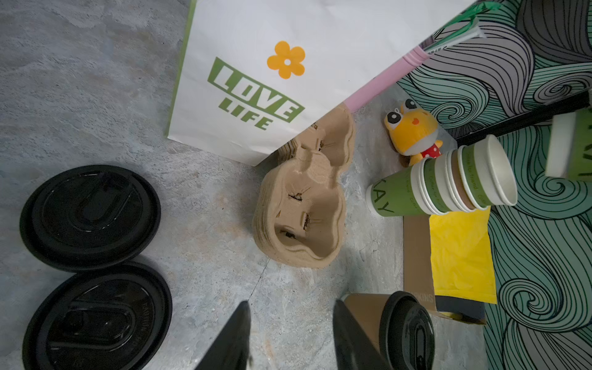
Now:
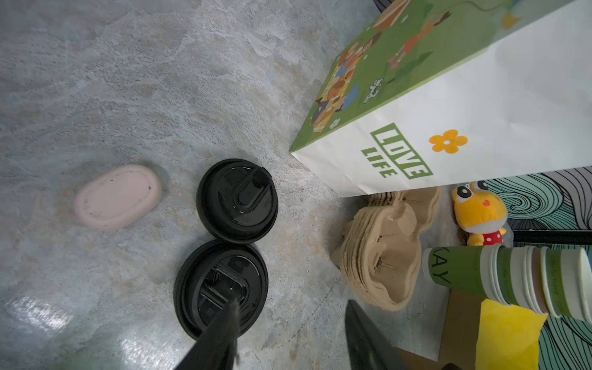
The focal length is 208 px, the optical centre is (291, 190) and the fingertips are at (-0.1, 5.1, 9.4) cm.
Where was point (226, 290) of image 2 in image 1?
[101, 326]
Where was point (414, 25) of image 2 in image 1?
out of view
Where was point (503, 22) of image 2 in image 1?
out of view
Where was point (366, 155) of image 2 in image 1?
[227, 111]
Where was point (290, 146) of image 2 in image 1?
[163, 130]
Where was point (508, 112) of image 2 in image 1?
out of view
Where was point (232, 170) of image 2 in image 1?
[63, 184]
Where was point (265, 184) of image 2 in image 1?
[125, 185]
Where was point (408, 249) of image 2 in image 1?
[330, 197]
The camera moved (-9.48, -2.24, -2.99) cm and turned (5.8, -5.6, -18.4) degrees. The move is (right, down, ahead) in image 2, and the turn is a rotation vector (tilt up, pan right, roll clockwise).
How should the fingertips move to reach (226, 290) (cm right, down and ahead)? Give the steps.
In image 1: (101, 326)
Lens distortion: small
With the camera's turn undone = (101, 326) rotated by (-5.8, 5.6, 18.4) degrees = (92, 280)
Shift in x = 92 - 226 = -134 px
Pixels from centre = 92 - 291 = -199 px
Depth = (focal length * move right - pixels from centre * move ahead) / shift = (208 * (-9.48) - (-199) * (-2.99)) / (-134) = (-1971.84 - 595.01) / (-134) = -2566.85 / (-134) = 19.2 cm
Right of the camera ~ -5.9 cm
Down from the camera ~ 8.6 cm
Offset = (right, down, depth) - fingertips = (-5.9, 8.6, 19.2) - (-0.1, 5.1, 9.4) = (-5.8, 3.5, 9.8) cm
Would the fingertips close on that exact spot? no
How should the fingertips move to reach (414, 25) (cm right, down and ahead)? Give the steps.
In image 1: out of view, so can't triangulate
Estimated depth ~ 19.1 cm
Right of the camera ~ 11.4 cm
Down from the camera ~ -14.2 cm
Offset = (right, down, depth) - fingertips = (11.4, -14.2, 19.1) - (-0.1, 5.1, 9.4) = (11.5, -19.3, 9.7) cm
Would the fingertips close on that exact spot? no
